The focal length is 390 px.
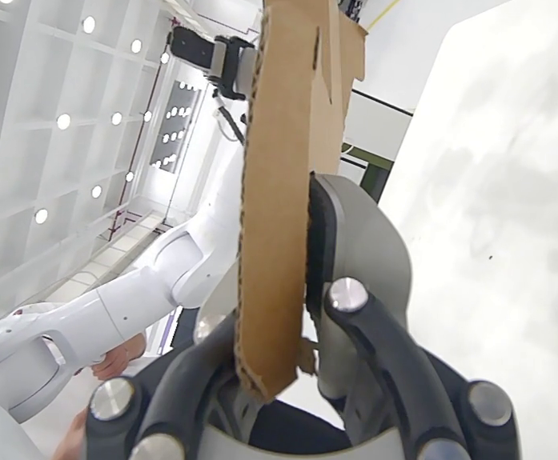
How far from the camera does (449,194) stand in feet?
1.57

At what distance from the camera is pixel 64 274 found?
6609 mm

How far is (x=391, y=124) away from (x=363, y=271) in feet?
5.30

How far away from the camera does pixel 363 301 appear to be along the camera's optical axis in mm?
83

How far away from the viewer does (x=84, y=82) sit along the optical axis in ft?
17.76

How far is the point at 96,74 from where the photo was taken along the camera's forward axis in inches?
219.38

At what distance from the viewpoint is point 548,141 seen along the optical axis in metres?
0.32

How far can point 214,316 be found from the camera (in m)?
0.09

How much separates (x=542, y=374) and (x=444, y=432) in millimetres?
282

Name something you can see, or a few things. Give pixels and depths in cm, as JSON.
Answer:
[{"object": "cardboard", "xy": [285, 114], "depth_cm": 8.8}]

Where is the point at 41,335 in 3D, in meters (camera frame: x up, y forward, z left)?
(-0.140, 0.543, 0.318)

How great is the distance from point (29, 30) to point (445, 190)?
17.390 feet

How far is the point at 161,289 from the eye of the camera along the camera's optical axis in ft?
1.80

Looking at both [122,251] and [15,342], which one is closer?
[15,342]

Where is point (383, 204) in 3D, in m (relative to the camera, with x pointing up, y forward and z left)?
(0.052, 0.716, -0.200)

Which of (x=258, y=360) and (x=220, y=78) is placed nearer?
(x=258, y=360)

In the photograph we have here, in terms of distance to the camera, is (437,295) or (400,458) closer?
(400,458)

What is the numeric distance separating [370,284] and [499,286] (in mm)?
315
